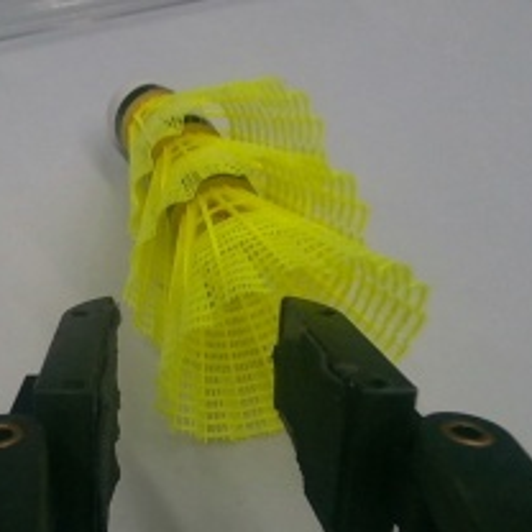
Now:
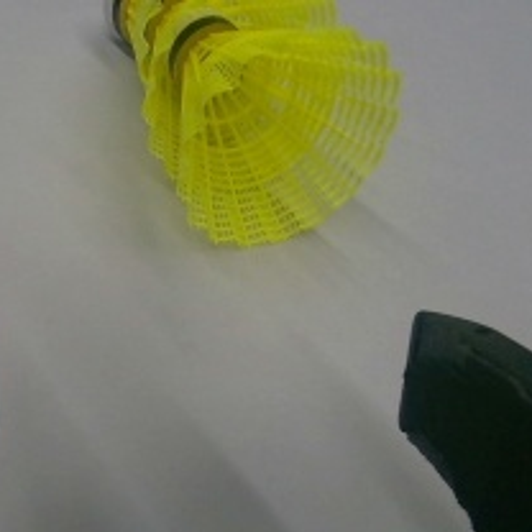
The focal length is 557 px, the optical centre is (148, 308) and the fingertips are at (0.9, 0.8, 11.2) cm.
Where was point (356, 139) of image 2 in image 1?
[377, 326]
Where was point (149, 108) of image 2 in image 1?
[140, 256]
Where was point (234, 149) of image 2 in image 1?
[241, 326]
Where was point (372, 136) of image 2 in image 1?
[395, 330]
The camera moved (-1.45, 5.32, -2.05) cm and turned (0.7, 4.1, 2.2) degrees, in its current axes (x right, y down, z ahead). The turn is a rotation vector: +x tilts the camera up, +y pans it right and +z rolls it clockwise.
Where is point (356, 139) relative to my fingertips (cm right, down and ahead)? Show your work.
In image 1: (377, 326)
Lens distortion: small
With the camera's turn undone = (377, 326) rotated by (-0.7, -4.1, -2.2) degrees = (332, 324)
Shift in y = 324 − 139 = 185 px
Pixels from centre = 324 − 308 = 16 px
Depth = (focal length × move down − pixels from centre × move ahead) ÷ shift = (557 × 5.32 − 16 × (-2.05)) ÷ 185 = (2963.24 − (-32.8)) ÷ 185 = 2996.04 ÷ 185 = 16.2 cm
Right of the camera = (x − centre x) × depth ÷ focal length = (356 − 148) × 16.2 ÷ 557 = 6.0 cm
Down from the camera = (y − centre y) × depth ÷ focal length = (139 − 308) × 16.2 ÷ 557 = -4.9 cm
From the fingertips = (right, down, depth) − fingertips = (6.0, -4.9, 16.2) − (0.9, 0.8, 11.2) = (5.1, -5.7, 5.0) cm
Between the fingers? no
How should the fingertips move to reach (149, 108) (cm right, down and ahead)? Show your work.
In image 1: (140, 256)
Lens distortion: small
With the camera's turn undone = (140, 256) rotated by (-0.7, -4.1, -2.2) degrees = (98, 264)
Shift in y = 264 − 108 = 156 px
Pixels from centre = 264 − 308 = -44 px
Depth = (focal length × move down − pixels from centre × move ahead) ÷ shift = (557 × 5.32 − (-44) × (-2.05)) ÷ 156 = (2963.24 − 90.2) ÷ 156 = 2873.04 ÷ 156 = 18.4 cm
Right of the camera = (x − centre x) × depth ÷ focal length = (149 − 148) × 18.4 ÷ 557 = 0.0 cm
Down from the camera = (y − centre y) × depth ÷ focal length = (108 − 308) × 18.4 ÷ 557 = -6.6 cm
From the fingertips = (right, down, depth) − fingertips = (0.0, -6.6, 18.4) − (0.9, 0.8, 11.2) = (-0.9, -7.4, 7.2) cm
Between the fingers? no
